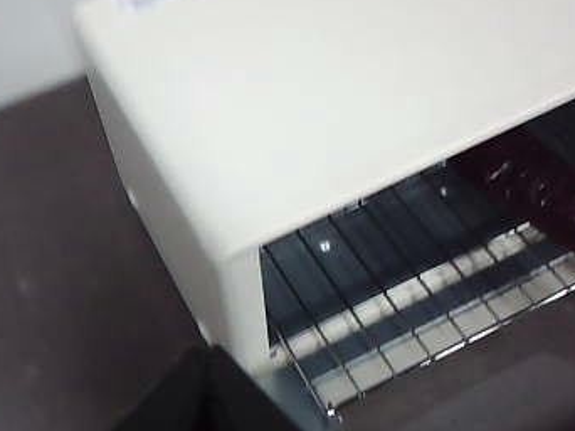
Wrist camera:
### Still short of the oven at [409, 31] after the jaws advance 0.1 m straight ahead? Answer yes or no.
Yes

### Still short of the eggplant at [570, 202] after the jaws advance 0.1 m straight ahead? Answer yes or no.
Yes

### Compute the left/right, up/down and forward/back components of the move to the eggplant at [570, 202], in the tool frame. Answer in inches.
Right by 8.2 in; down by 2.9 in; forward by 12.2 in

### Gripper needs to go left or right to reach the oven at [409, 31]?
Right

